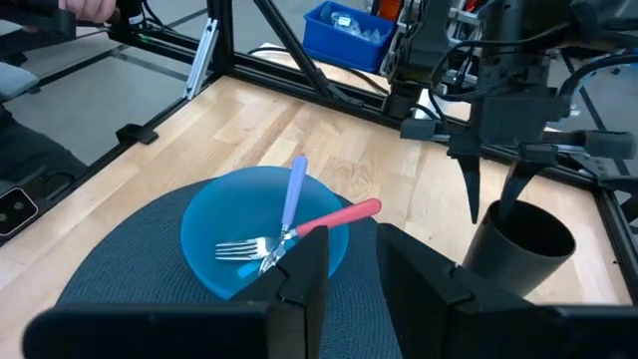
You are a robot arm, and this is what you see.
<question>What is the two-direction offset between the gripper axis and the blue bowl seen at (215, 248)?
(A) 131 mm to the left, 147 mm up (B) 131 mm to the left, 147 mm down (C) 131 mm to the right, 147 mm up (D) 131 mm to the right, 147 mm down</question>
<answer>(B)</answer>
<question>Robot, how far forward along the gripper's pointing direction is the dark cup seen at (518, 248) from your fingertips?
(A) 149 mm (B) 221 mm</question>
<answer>(A)</answer>
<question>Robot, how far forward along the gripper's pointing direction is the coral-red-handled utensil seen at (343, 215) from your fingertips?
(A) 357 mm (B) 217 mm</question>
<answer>(B)</answer>
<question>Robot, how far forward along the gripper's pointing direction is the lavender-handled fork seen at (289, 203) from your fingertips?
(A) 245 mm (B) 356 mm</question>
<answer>(A)</answer>
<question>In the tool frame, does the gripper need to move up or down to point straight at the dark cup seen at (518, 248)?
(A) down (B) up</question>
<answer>(A)</answer>
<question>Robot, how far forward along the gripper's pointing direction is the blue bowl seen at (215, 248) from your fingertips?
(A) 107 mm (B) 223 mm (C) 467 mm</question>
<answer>(B)</answer>
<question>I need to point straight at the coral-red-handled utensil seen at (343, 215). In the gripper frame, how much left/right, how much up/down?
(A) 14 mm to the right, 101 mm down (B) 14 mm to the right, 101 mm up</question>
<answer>(A)</answer>
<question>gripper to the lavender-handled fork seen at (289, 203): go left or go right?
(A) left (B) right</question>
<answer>(A)</answer>
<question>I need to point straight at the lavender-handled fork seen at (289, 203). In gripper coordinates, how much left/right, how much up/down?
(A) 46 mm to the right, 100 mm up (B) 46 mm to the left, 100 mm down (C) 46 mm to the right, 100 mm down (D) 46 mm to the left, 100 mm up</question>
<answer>(B)</answer>
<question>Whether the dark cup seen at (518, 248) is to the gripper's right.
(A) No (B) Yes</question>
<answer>(B)</answer>
